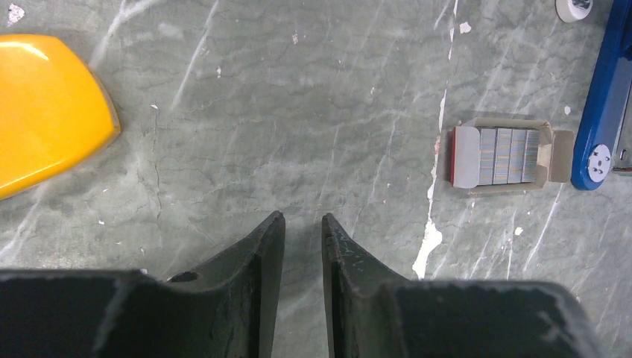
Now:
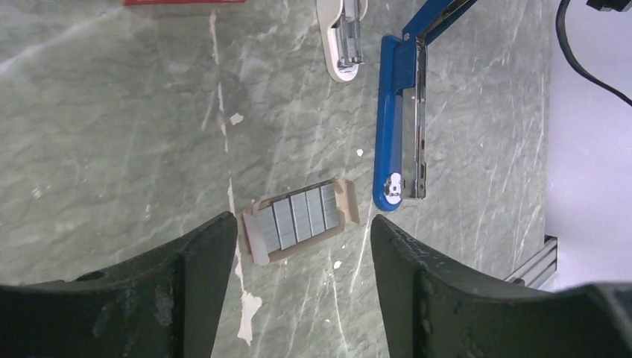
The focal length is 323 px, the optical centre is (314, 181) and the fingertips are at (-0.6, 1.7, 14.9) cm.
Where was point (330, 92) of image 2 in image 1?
[554, 30]
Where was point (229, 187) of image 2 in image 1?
[443, 98]
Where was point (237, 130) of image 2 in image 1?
[463, 40]
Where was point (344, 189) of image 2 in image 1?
[552, 141]
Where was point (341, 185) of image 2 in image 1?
[550, 134]
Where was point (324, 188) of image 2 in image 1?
[530, 133]
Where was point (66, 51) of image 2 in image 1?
out of view
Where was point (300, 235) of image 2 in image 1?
[497, 177]
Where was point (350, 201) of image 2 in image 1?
[557, 156]
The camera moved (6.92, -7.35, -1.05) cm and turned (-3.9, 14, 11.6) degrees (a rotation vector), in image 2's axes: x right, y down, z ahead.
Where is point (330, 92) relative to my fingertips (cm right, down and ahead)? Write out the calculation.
In image 1: (554, 30)
Lens distortion: small
With the camera's turn undone = (554, 30) rotated by (3.9, -14, -11.6) degrees = (423, -11)
Disparity in y = -11 - 92 = -103 px
Pixels from centre = -11 - 181 = -192 px
Depth = (focal length × move down - pixels from centre × move ahead) / disparity = (323 × (-7.35) - (-192) × (-1.05)) / (-103) = (-2374.05 - 201.6) / (-103) = -2575.65 / (-103) = 25.0 cm
Right of the camera = (x - centre x) × depth / focal length = (330 - 314) × 25.0 / 323 = 1.2 cm
Down from the camera = (y - centre y) × depth / focal length = (92 - 181) × 25.0 / 323 = -6.9 cm
From the fingertips = (right, down, depth) - fingertips = (1.2, -6.9, 25.0) - (-0.6, 1.7, 14.9) = (1.8, -8.6, 10.1) cm
Between the fingers? no
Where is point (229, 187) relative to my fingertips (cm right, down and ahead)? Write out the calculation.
In image 1: (443, 98)
Lens distortion: small
With the camera's turn undone = (443, 98) rotated by (3.9, -14, -11.6) degrees = (340, 64)
Disparity in y = 64 - 187 = -123 px
Pixels from centre = 64 - 181 = -117 px
Depth = (focal length × move down - pixels from centre × move ahead) / disparity = (323 × (-7.35) - (-117) × (-1.05)) / (-123) = (-2374.05 - 122.85) / (-123) = -2496.9 / (-123) = 20.3 cm
Right of the camera = (x - centre x) × depth / focal length = (229 - 314) × 20.3 / 323 = -5.3 cm
Down from the camera = (y - centre y) × depth / focal length = (187 - 181) × 20.3 / 323 = 0.4 cm
From the fingertips = (right, down, depth) - fingertips = (-5.3, 0.4, 20.3) - (-0.6, 1.7, 14.9) = (-4.7, -1.3, 5.4) cm
Between the fingers? no
